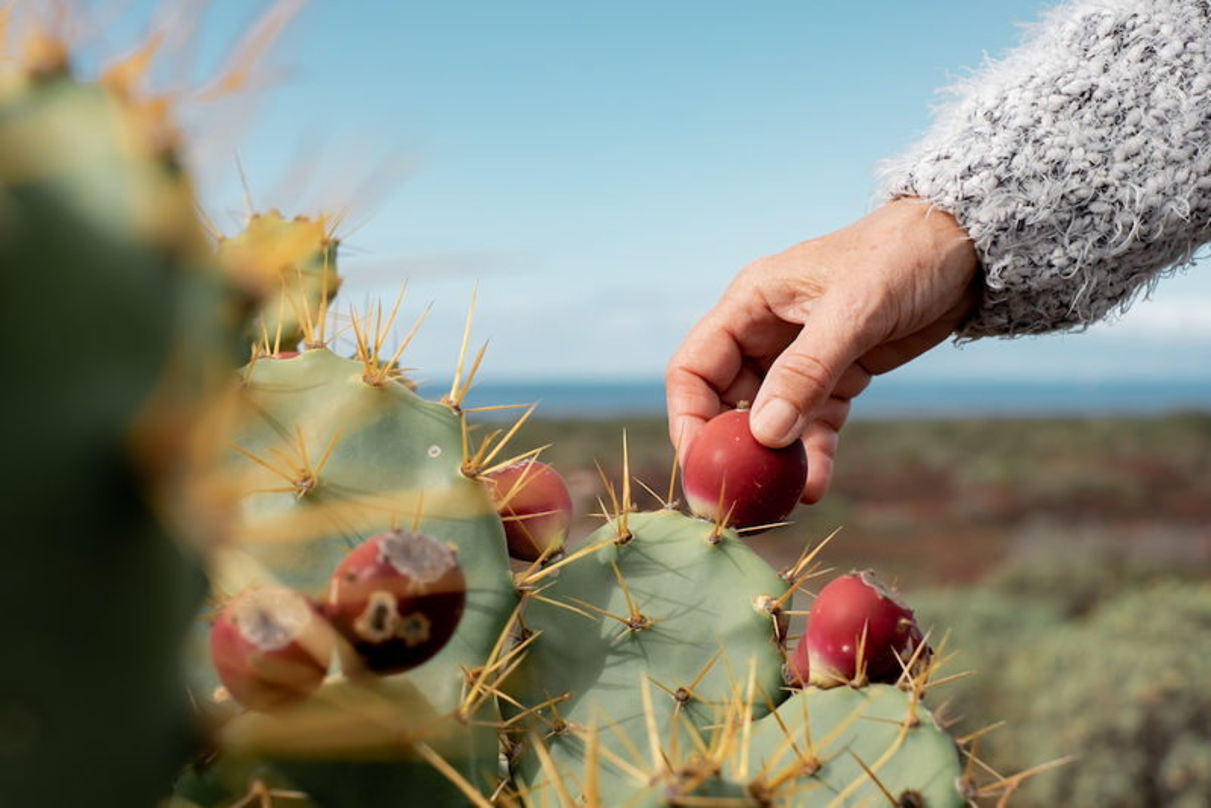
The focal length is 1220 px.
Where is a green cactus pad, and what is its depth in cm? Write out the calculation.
Pixel: (312, 540)
Edge pixels: (331, 353), (381, 799)
Size in pixels = √((381 - 331)² + (799 - 353)²) = 449 px
True size ≈ 16.9 cm
Depth = focal length · true size / size in pixels = 1220 · 16.9 / 449 = 45.9 cm
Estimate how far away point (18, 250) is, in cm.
26.8
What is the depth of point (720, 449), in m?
0.555
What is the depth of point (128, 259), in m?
0.278
